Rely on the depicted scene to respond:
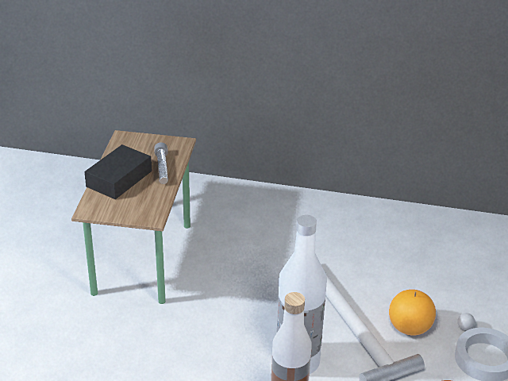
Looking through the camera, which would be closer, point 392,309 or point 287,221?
point 392,309

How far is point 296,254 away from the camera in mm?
1481

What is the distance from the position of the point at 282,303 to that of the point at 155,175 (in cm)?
36.1

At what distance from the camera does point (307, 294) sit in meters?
1.492

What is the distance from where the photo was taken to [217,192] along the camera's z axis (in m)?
2.009

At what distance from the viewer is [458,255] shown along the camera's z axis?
1.861 metres

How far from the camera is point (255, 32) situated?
1837 mm

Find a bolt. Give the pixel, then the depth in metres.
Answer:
(162, 161), 1.721 metres

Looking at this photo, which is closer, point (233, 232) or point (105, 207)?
point (105, 207)

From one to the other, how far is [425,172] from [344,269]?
0.935 feet

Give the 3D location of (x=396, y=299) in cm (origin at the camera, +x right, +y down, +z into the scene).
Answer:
(24.7, 18.9, 166.3)

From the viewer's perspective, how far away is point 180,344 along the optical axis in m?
1.655

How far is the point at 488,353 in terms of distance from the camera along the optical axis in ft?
5.417

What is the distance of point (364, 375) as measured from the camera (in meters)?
1.571

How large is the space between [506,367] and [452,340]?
0.367 feet

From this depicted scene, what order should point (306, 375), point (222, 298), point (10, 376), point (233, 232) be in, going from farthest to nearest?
1. point (233, 232)
2. point (222, 298)
3. point (10, 376)
4. point (306, 375)

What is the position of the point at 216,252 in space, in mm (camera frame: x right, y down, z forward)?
(-73, 120, 1853)

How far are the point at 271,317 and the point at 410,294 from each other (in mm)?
250
